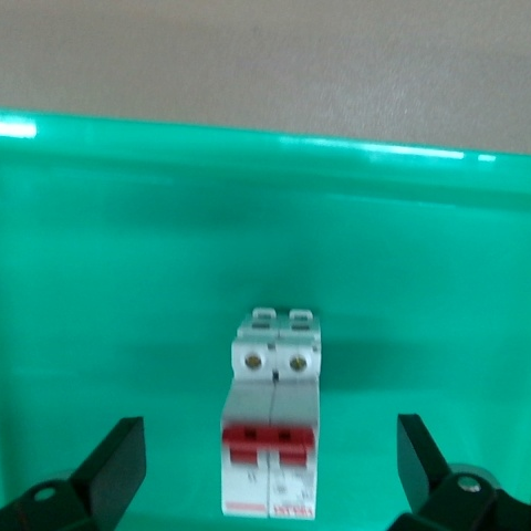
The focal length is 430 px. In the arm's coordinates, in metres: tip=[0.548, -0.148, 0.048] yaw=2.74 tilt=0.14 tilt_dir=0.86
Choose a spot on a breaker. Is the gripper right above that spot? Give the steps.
Breaker: pixel (270, 412)
Going straight down, the gripper lands at: (270, 423)
Gap right in the image: about 0.000 m
Gap up in the image: about 0.008 m
Image right, in the arm's axes = (cos(yaw), sin(yaw)) = (cos(2.74), sin(2.74)) = (-0.920, 0.391)
Image up, in the arm's axes = (-sin(yaw), cos(yaw)) = (-0.391, -0.920)
Move = gap right * image right + gap up * image up = 0.000 * (-0.920, 0.391) + 0.008 * (-0.391, -0.920) = (-0.003, -0.007) m
Target = tip + move = (0.548, -0.148) + (-0.003, -0.007) = (0.545, -0.155) m
Length of the move = sqrt((-0.003)^2 + (-0.007)^2) = 0.008 m
Lined up (within 0.02 m)? 0.008 < 0.02, so yes
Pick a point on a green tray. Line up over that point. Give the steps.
Green tray: pixel (477, 282)
Going straight down, the gripper lands at: (270, 423)
Gap right in the image: about 0.093 m
Gap up in the image: about 0.042 m
Image right, in the arm's axes = (cos(yaw), sin(yaw)) = (cos(2.74), sin(2.74)) = (-0.920, 0.391)
Image up, in the arm's axes = (-sin(yaw), cos(yaw)) = (-0.391, -0.920)
Move = gap right * image right + gap up * image up = 0.093 * (-0.920, 0.391) + 0.042 * (-0.391, -0.920) = (-0.102, -0.002) m
Target = tip + move = (0.548, -0.148) + (-0.102, -0.002) = (0.446, -0.150) m
Length of the move = sqrt((-0.102)^2 + (-0.002)^2) = 0.102 m
Lined up before moving (within 0.02 m)? 0.102 >= 0.02, so no
